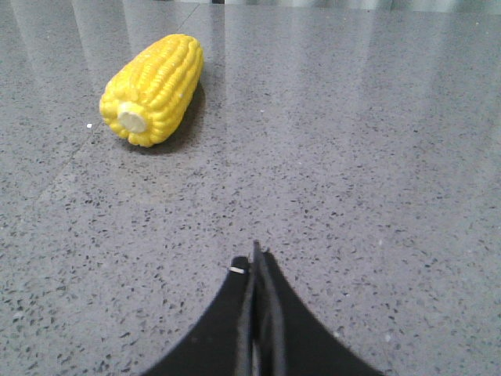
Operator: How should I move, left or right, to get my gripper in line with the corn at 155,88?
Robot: left
